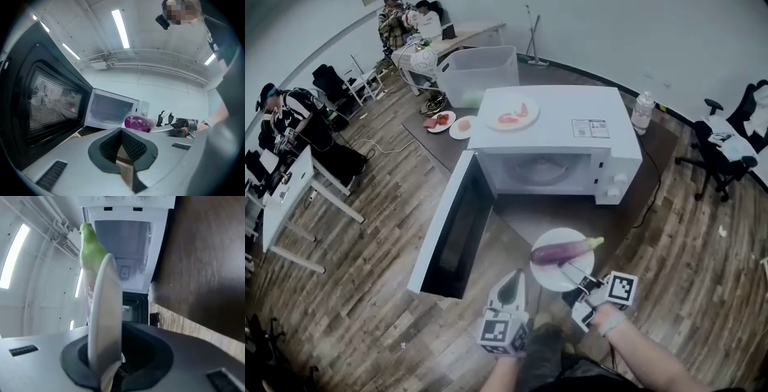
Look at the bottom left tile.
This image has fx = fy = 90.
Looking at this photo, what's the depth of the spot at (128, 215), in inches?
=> 7.3 inches
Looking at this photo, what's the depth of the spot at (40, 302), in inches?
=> 92.5 inches
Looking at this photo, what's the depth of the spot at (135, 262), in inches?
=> 21.7 inches
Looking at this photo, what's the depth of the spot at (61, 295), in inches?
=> 128.6 inches
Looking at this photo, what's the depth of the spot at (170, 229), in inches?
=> 7.8 inches
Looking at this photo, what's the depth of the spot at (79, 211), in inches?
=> 69.0 inches
